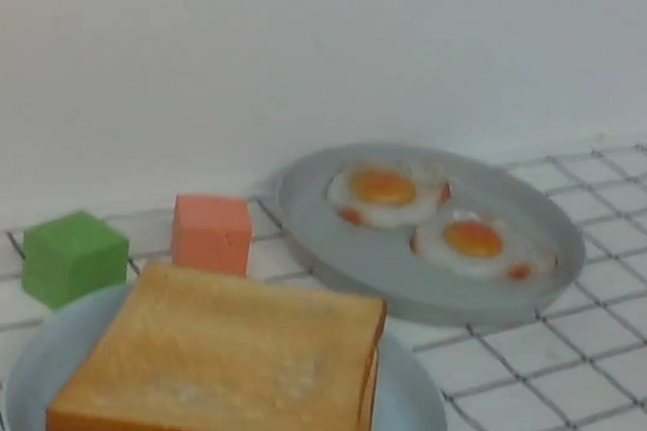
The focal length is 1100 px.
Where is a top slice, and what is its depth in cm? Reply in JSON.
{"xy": [216, 379], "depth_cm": 44.5}
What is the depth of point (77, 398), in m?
0.417
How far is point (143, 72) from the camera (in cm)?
59.2
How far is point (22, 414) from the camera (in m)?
0.447
